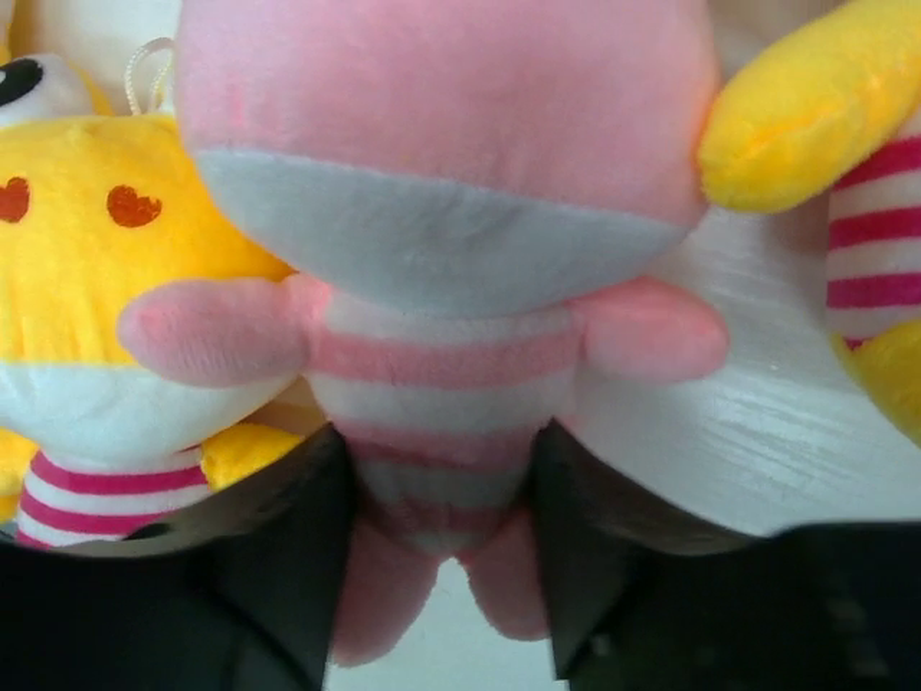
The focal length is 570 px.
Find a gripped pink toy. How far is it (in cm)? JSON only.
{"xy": [471, 172], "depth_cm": 8.5}
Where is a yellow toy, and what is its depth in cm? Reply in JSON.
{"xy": [820, 115], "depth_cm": 8.5}
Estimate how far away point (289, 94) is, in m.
0.08
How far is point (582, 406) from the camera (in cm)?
17.9
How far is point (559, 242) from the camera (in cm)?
9.3
